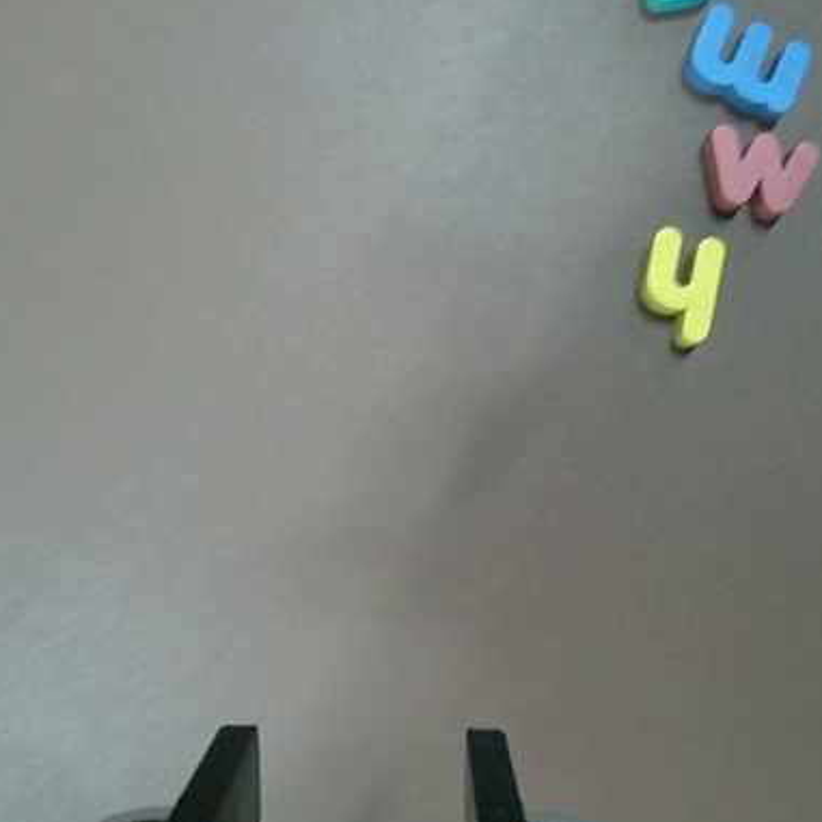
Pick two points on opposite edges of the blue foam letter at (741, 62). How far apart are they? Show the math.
Real size ≈ 3.8 cm
Edge pixels: (694, 41), (799, 89)
Apparent size = √((799 - 694)² + (89 - 41)²) = 115 px
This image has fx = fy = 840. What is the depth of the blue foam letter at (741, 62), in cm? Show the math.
Depth = focal length × real size / apparent size = 840 × 3.8 / 115 = 27.8 cm
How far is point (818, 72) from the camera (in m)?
0.273
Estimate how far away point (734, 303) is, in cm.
27.3
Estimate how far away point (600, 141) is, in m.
0.268
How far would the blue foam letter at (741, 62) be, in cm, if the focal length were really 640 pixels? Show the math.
Depth = focal length × real size / apparent size = 640 × 3.8 / 115 = 21.1 cm
